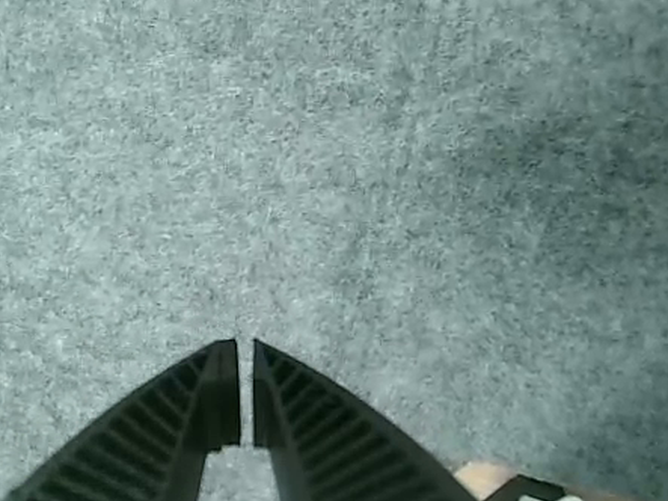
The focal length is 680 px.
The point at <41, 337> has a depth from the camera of 244mm.
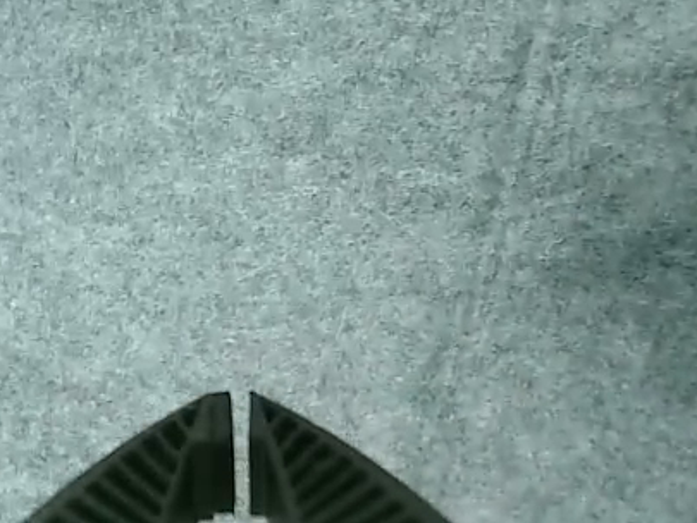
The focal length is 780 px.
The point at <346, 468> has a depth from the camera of 108mm.
